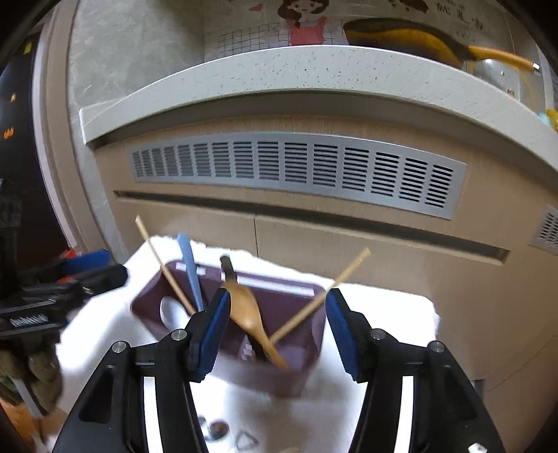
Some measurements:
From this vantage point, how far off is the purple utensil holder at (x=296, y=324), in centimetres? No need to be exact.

around 20 cm

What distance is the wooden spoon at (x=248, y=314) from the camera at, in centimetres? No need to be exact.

around 19 cm

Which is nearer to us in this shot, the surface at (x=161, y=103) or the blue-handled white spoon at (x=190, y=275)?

the blue-handled white spoon at (x=190, y=275)

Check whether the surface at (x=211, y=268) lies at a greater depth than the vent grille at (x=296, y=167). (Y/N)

N

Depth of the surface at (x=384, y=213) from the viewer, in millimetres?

around 254 mm

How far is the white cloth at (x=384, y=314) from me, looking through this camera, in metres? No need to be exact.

around 0.27 m

